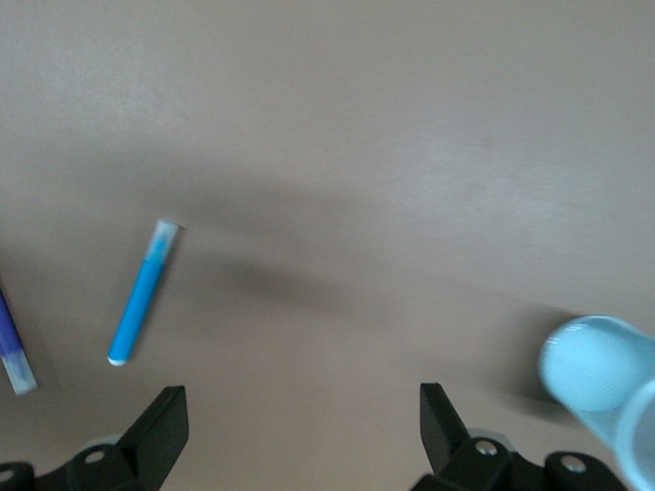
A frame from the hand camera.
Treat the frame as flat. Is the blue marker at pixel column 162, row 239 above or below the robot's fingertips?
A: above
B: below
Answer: A
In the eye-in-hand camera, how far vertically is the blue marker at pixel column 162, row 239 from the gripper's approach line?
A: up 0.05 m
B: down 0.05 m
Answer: A
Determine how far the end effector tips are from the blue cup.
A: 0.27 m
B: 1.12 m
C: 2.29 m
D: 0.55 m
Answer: A
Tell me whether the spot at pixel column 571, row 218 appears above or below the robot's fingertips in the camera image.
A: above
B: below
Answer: A
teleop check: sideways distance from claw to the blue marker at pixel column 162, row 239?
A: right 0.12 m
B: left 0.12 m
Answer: B
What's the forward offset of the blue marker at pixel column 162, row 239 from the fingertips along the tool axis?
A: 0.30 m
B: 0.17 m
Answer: B
